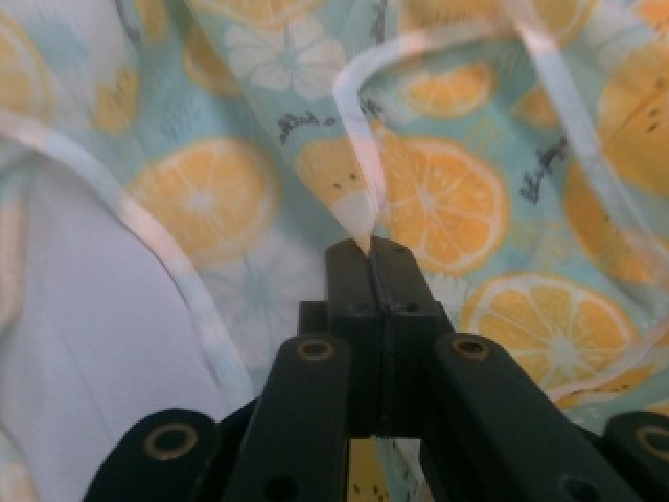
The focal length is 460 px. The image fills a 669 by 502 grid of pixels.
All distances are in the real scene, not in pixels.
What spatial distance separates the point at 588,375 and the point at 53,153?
6.76 inches

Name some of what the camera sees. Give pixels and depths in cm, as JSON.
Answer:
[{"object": "pale handle strap", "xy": [371, 166], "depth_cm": 13.0}]

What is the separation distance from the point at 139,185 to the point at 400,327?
4.39 inches

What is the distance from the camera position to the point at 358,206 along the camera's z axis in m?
0.122

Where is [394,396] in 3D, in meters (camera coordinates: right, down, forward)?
(0.010, 0.025, 0.080)

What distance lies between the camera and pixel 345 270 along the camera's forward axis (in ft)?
0.319

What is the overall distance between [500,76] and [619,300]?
77 millimetres

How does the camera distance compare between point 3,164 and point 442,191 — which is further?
point 3,164

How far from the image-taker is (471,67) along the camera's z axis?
0.483 feet

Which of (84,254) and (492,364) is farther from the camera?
(84,254)

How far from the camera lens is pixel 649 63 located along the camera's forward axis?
0.133 metres

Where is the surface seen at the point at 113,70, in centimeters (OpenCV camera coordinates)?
(-8.0, -6.5, 16.1)

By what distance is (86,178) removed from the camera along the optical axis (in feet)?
0.496

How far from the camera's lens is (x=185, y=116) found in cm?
16.1

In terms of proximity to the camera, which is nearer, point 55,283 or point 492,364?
point 492,364

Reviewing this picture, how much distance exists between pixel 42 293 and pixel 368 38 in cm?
13.4

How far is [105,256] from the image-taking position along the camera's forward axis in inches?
5.63

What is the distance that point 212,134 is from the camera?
6.18 inches
